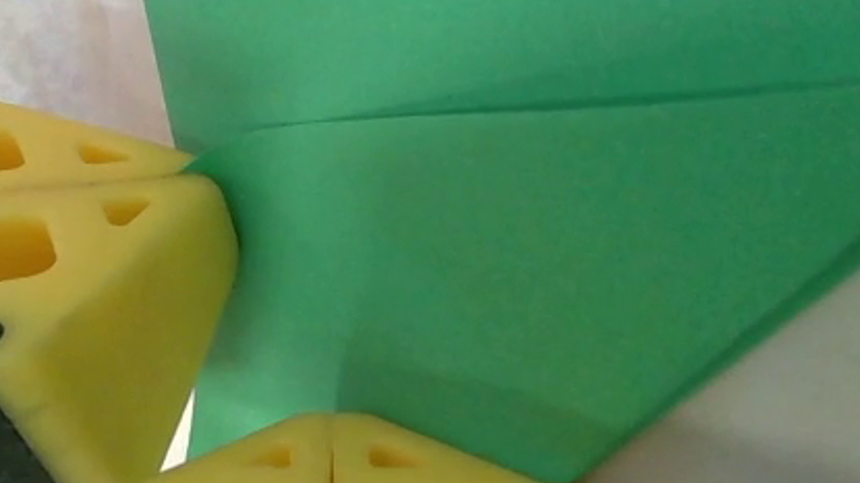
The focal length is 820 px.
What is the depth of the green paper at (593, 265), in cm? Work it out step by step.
Real size ≈ 2.9 cm
Edge pixels: (583, 109), (606, 455)
Apparent size = √((606 - 583)² + (455 - 109)²) = 347 px
Distance from the camera = focal length · real size / apparent size = 820 · 2.9 / 347 = 6.9 cm
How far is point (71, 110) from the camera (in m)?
0.14
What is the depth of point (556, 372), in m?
0.07
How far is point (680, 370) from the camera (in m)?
0.06
